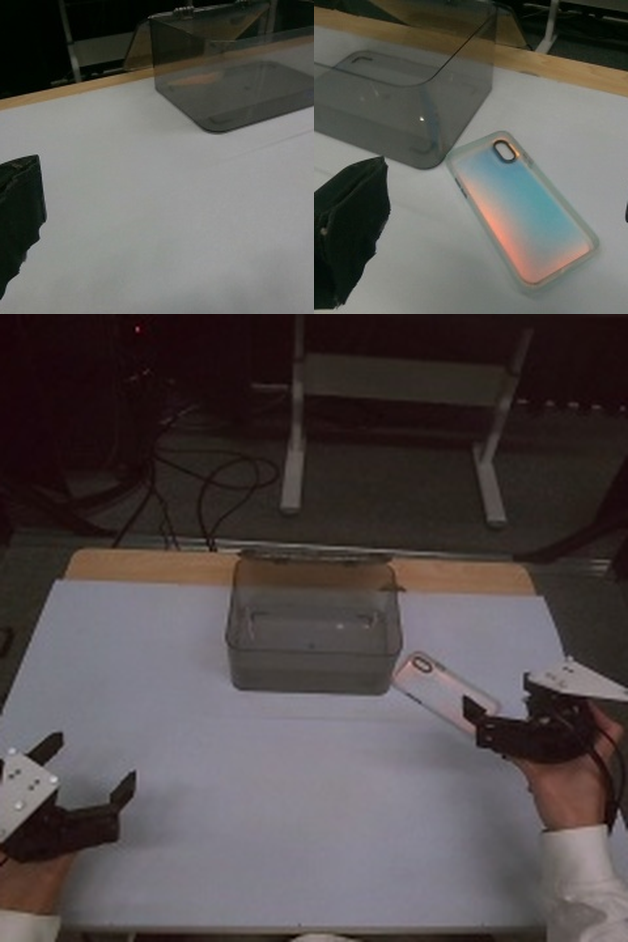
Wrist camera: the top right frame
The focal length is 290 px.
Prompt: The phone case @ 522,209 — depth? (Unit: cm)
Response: 24.8

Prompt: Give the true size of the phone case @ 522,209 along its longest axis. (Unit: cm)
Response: 14.7

